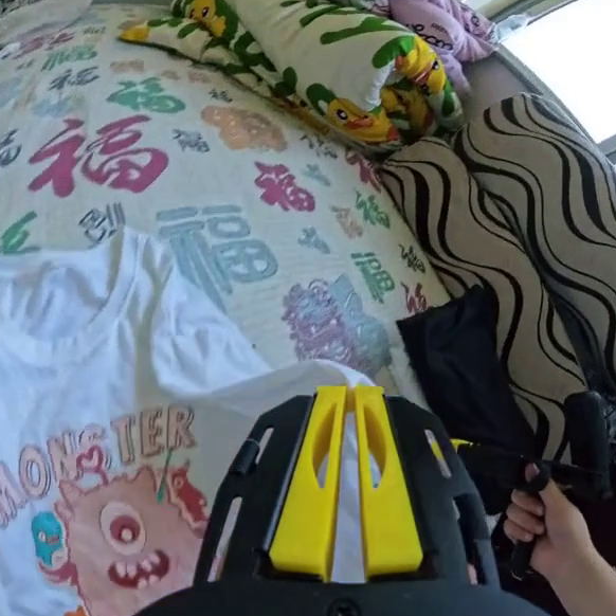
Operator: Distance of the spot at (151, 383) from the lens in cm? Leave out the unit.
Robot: 28.2
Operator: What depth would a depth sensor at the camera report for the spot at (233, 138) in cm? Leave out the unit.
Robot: 56.7
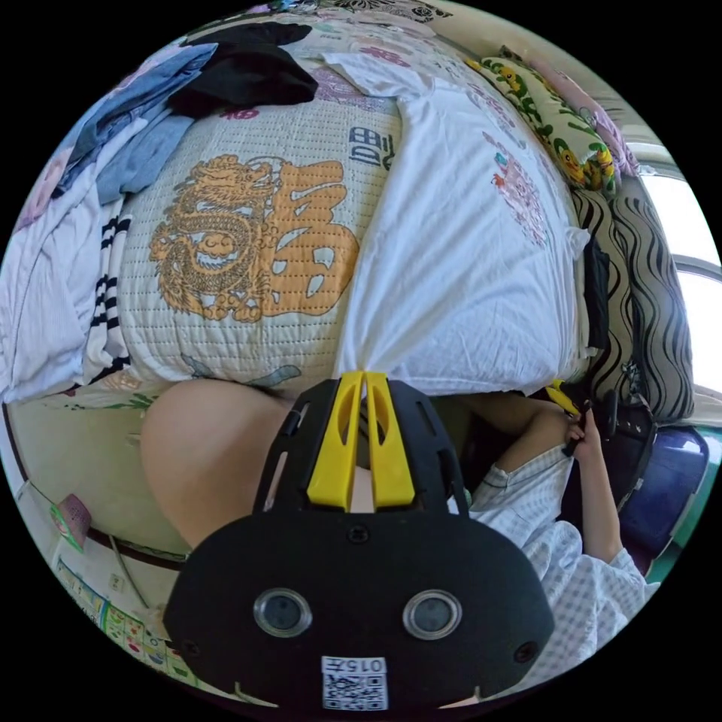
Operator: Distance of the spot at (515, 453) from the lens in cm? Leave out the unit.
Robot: 39.3
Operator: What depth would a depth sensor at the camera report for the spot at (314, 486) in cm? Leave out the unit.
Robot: 6.3
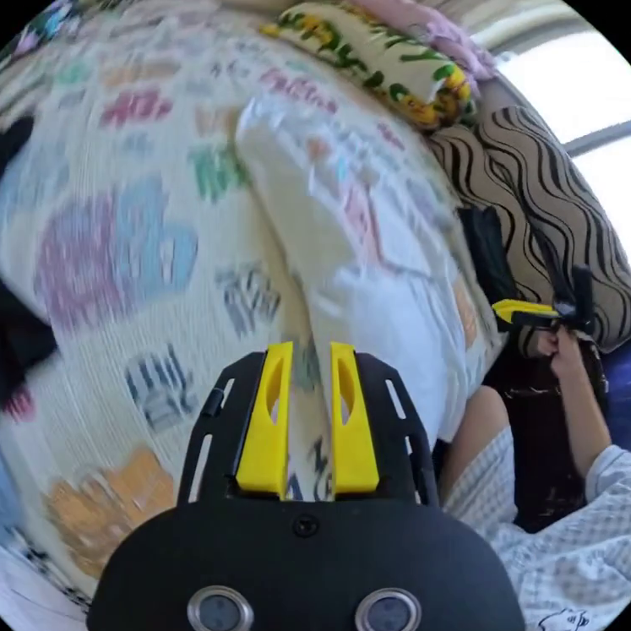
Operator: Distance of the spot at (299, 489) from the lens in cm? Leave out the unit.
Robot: 23.3
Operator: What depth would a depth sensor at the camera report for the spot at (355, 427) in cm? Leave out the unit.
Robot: 7.4
